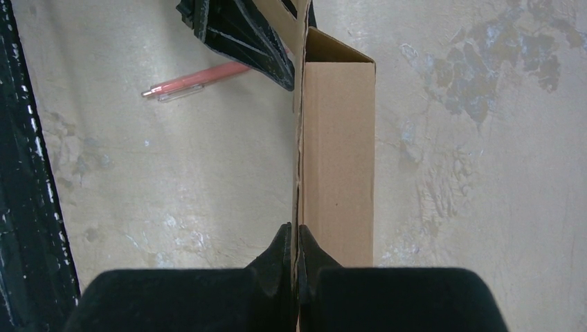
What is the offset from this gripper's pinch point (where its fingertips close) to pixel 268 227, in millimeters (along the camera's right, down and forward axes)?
(-28, 24, 160)

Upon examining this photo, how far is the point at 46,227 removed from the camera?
11.56 inches

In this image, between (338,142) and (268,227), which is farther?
(268,227)

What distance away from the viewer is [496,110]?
0.31 metres

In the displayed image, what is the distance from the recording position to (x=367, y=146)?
212 mm

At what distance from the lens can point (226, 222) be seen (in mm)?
304

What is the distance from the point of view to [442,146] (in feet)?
1.02

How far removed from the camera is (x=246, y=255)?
307 mm

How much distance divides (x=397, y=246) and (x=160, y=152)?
26.0 cm

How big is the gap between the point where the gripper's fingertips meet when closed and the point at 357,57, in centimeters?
14.3

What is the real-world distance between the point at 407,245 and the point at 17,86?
417 millimetres

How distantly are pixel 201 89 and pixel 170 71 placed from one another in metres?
0.03

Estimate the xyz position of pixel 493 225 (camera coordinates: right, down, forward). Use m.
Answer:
(0.208, 0.060, 0.317)

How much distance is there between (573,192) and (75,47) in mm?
534

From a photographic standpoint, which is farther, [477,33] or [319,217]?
[477,33]

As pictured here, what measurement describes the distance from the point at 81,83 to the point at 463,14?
0.39 meters

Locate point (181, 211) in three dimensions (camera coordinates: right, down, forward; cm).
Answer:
(-11.8, 4.2, 30.1)

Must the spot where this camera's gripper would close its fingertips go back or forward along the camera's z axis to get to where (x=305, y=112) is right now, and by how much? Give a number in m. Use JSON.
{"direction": "forward", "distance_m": 0.060}

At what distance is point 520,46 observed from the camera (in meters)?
0.31

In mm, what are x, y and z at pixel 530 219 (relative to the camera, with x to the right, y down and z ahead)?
(249, 54, 319)

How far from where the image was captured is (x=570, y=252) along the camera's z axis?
0.32 m

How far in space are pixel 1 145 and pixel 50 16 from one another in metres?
0.13

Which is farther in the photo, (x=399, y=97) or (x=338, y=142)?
(x=399, y=97)

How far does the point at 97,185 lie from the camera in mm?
296

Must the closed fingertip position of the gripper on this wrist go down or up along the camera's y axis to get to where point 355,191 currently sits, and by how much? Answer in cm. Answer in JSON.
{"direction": "up", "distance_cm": 2.0}
